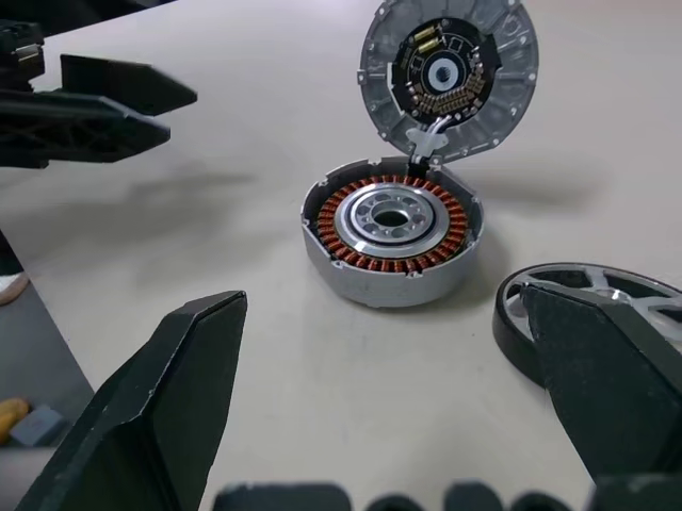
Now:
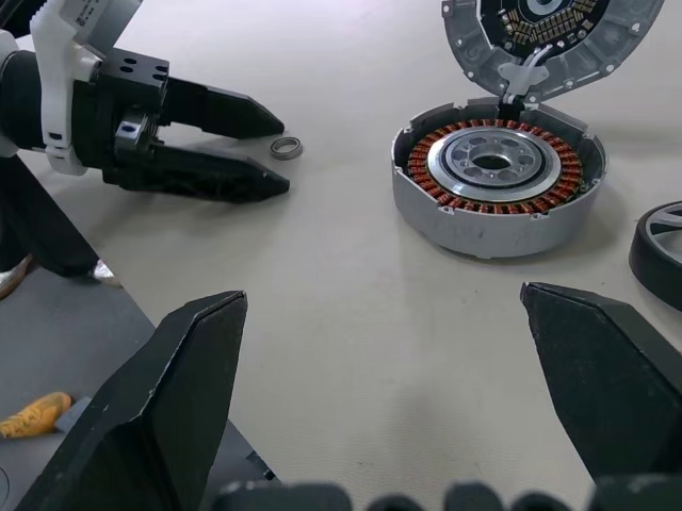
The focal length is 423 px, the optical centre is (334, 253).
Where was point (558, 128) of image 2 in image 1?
[455, 189]
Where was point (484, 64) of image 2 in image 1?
[395, 127]
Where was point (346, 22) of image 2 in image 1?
[302, 62]
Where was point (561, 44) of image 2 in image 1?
[457, 116]
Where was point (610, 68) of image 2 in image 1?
[496, 142]
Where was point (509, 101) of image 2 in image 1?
[417, 161]
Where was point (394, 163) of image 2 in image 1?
[303, 215]
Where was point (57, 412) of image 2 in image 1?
[12, 419]
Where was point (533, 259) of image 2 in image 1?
[418, 309]
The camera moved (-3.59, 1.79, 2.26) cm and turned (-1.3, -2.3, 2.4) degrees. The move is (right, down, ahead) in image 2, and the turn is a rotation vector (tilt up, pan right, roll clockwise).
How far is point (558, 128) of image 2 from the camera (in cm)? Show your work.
Match in image 1: (455, 189)
Lens distortion: small
Without the rotation = (455, 189) rotated by (1.3, 2.3, -2.4) degrees = (471, 173)
Parallax in x = 471 - 558 = -87 px
Pixels from centre = 471 - 334 = 137 px
Depth = (focal length * move right - pixels from centre * move ahead) / parallax = (423 * (-3.59) - 137 * 2.26) / (-87) = (-1518.57 - 309.62) / (-87) = -1828.19 / (-87) = 21.0 cm
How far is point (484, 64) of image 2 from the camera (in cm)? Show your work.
Match in image 1: (395, 127)
Lens distortion: small
Without the rotation = (395, 127) rotated by (1.3, 2.3, -2.4) degrees = (407, 113)
Parallax in x = 407 - 484 = -77 px
Pixels from centre = 407 - 334 = 73 px
Depth = (focal length * move right - pixels from centre * move ahead) / parallax = (423 * (-3.59) - 73 * 2.26) / (-77) = (-1518.57 - 164.98) / (-77) = -1683.55 / (-77) = 21.9 cm
